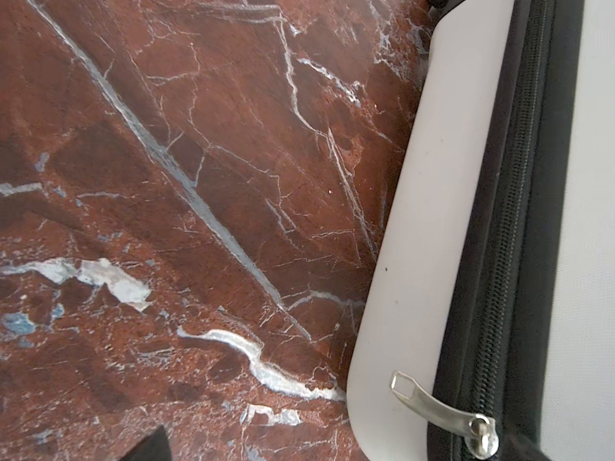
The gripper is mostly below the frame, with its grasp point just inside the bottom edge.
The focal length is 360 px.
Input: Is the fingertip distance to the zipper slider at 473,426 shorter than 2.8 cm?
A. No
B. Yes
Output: A
